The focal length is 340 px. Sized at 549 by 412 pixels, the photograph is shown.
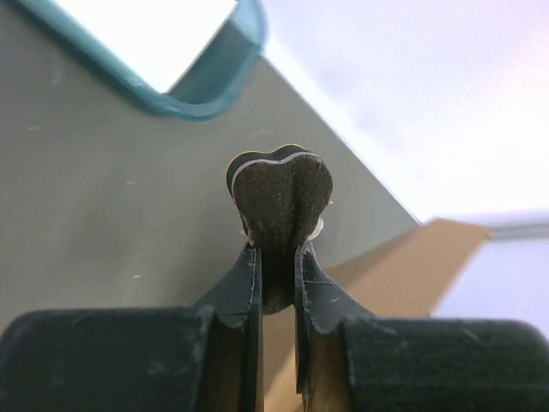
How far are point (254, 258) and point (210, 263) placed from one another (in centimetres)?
34.0

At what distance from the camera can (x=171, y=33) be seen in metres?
0.397

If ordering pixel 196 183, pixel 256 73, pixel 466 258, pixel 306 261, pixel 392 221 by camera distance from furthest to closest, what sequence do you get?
1. pixel 392 221
2. pixel 256 73
3. pixel 196 183
4. pixel 466 258
5. pixel 306 261

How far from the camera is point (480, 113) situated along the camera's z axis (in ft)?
1.935

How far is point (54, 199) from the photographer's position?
0.332 metres

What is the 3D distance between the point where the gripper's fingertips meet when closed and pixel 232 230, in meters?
0.337

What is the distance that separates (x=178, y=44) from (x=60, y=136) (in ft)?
0.559

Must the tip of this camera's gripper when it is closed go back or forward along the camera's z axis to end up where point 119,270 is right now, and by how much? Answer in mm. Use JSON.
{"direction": "forward", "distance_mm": 214}

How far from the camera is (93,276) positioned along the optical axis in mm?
345

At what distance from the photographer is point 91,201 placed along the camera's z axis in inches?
14.00

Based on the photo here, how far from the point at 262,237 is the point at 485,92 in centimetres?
58.5

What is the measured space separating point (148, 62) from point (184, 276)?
252 mm

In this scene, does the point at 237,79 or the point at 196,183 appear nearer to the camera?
the point at 237,79

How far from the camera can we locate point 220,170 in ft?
1.580

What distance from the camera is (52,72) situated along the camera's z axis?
1.148 ft

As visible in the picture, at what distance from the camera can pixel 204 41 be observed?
1.373 feet

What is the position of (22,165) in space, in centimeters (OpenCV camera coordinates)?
(-24.6, -4.0, 31.9)

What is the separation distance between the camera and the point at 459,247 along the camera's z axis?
323 mm

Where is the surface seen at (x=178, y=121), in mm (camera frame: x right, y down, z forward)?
(-133, -114, 446)

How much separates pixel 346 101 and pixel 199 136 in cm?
32.0

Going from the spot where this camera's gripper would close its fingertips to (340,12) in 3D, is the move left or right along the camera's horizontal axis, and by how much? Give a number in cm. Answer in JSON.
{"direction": "right", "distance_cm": 9.3}

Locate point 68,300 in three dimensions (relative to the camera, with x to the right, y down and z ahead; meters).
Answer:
(-0.207, 0.093, 0.326)

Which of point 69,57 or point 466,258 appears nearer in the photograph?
point 466,258

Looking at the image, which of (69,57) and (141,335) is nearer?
(141,335)

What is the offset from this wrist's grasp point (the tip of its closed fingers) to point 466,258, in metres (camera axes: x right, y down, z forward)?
(0.169, 0.028, 0.153)

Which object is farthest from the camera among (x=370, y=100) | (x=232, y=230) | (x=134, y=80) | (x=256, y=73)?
(x=370, y=100)

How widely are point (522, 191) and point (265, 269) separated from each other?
81.0 centimetres
